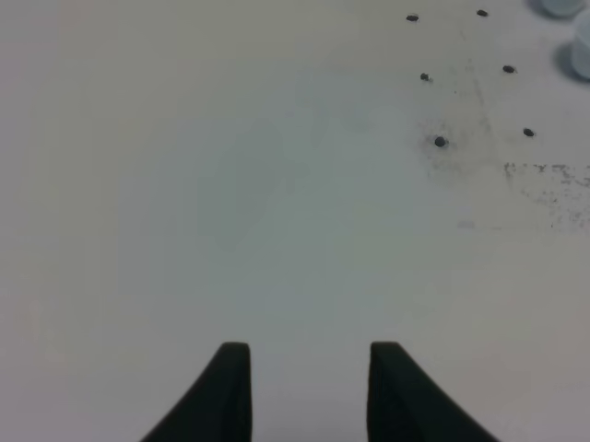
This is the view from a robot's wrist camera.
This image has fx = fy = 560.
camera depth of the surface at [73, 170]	41.0 centimetres.
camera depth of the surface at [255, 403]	31.8 centimetres.
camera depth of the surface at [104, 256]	37.0 centimetres.
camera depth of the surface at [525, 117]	45.7 centimetres.
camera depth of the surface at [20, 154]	41.7 centimetres.
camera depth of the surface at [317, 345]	33.9 centimetres.
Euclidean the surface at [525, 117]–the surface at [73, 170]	35.5 centimetres.
